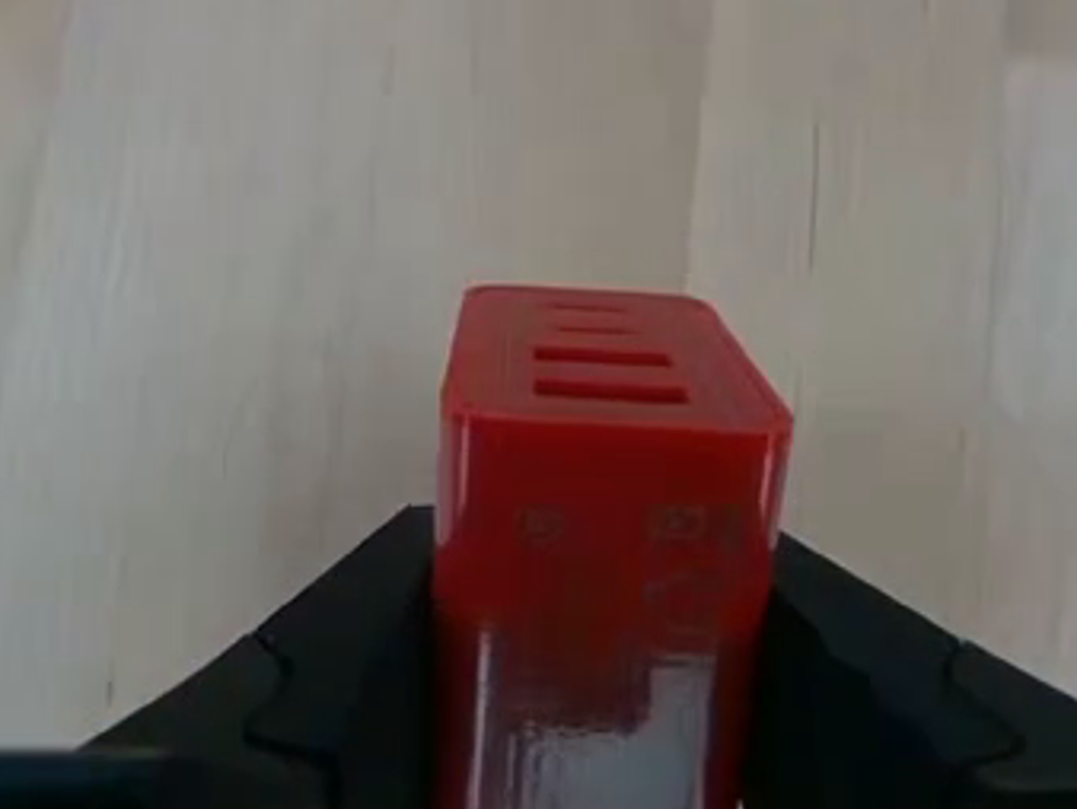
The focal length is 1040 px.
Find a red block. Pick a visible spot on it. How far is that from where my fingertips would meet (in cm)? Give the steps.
Where the fingertips would meet: at (567, 553), depth ≈ 11.0 cm
Red block: at (613, 415), depth ≈ 7.7 cm
Forward = object depth - fingertip depth = 7.7 - 11.0 = -3.3 cm
Right of the fingertips ≈ 0.0 cm
Down from the fingertips ≈ -1.6 cm
Distance = √(forward² + right² + down²) = √((-3.3)² + 0.0² + (-1.6)²) = 3.7 cm
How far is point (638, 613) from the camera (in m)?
0.078
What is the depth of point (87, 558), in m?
0.137
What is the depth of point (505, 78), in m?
0.151
